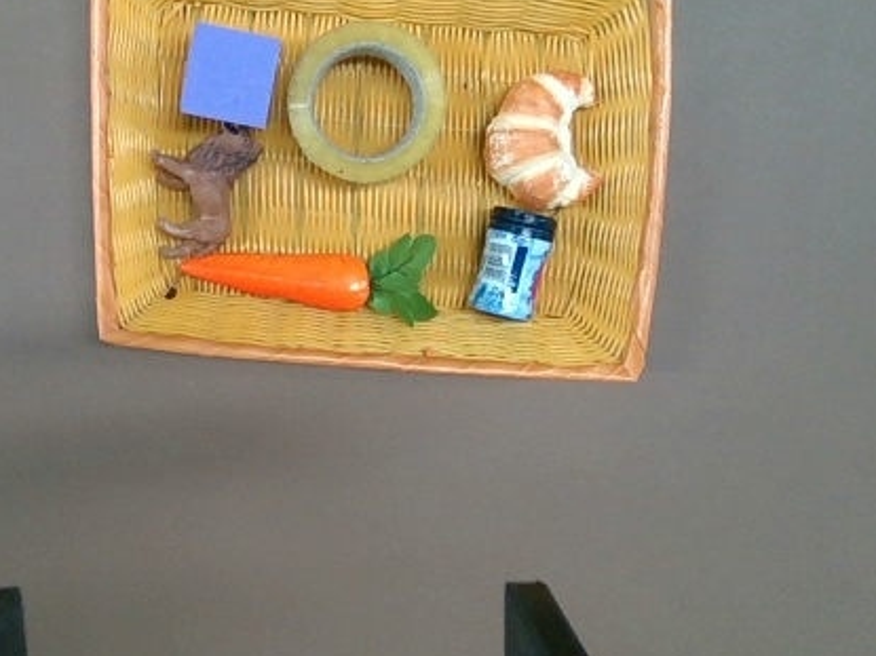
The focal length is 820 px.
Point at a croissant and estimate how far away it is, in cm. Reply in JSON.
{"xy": [530, 150], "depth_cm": 57.9}
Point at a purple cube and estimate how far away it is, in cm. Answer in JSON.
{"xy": [235, 64], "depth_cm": 55.4}
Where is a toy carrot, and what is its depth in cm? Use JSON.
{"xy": [319, 281], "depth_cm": 61.1}
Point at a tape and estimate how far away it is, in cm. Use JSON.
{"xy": [362, 39], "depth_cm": 56.5}
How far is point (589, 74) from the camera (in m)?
0.61
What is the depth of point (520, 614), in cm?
13.7
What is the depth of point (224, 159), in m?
0.60
